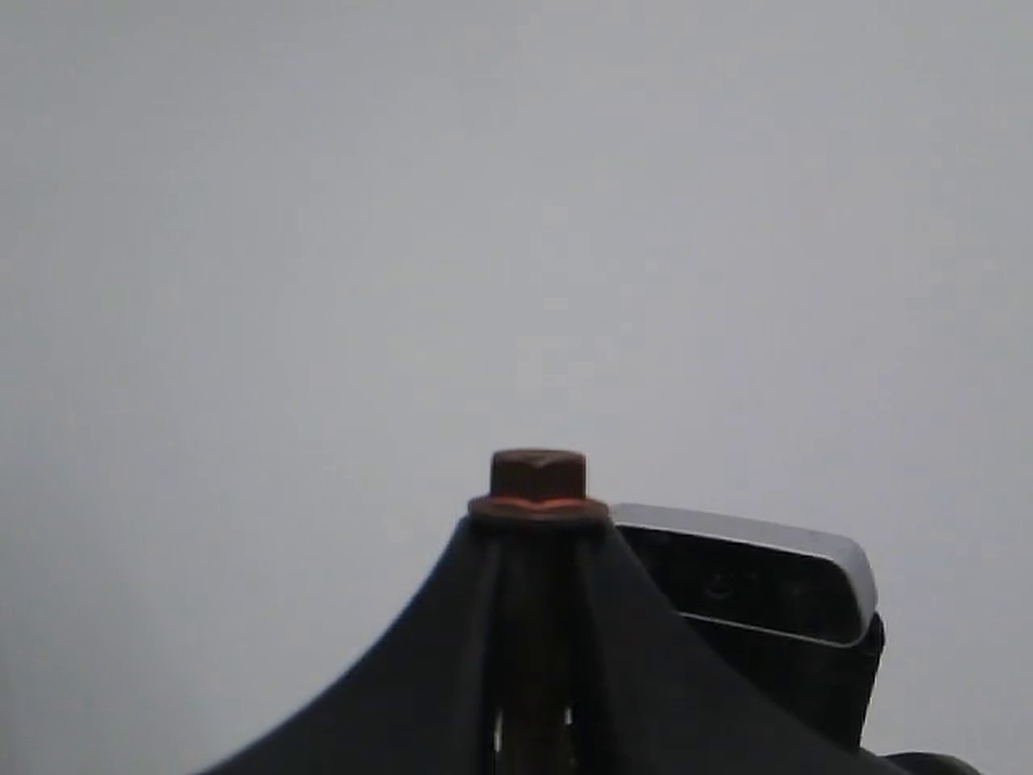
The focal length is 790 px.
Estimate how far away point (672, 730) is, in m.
0.07
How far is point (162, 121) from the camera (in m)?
0.63
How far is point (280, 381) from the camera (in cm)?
60.7
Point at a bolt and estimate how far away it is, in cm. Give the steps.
Pixel: (538, 475)
Edges: (491, 475), (585, 475)
Span in pixels = 585 - 491 = 94 px
True span: about 1.3 cm
Depth = focal length * true span / span in pixels = 790 * 1.3 / 94 = 10.9 cm
